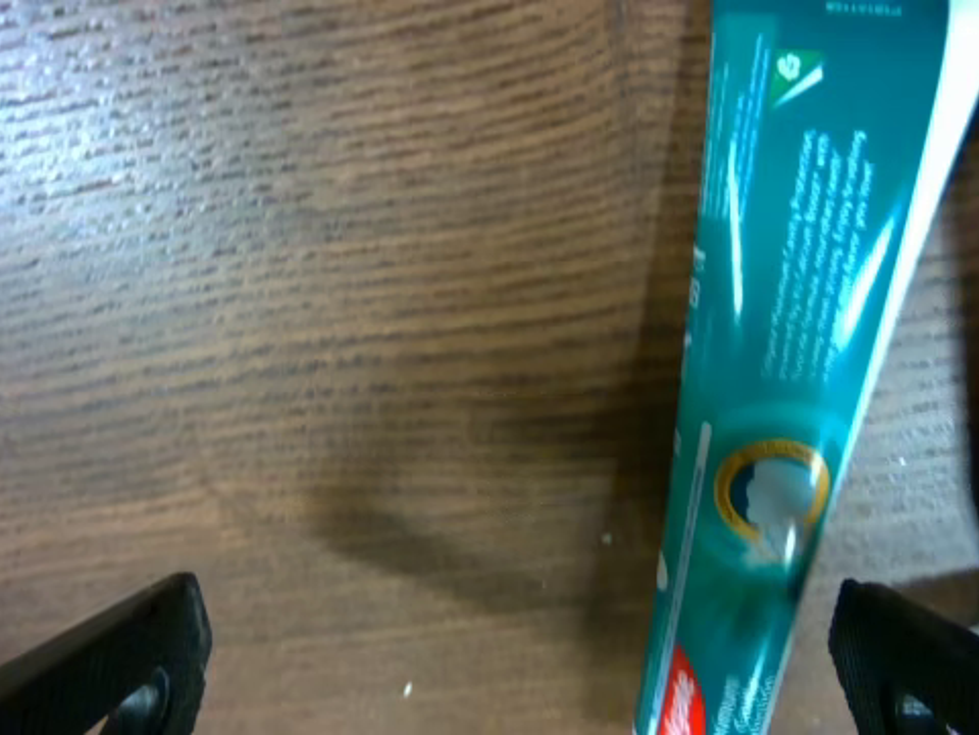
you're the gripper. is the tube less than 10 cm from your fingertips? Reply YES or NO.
YES
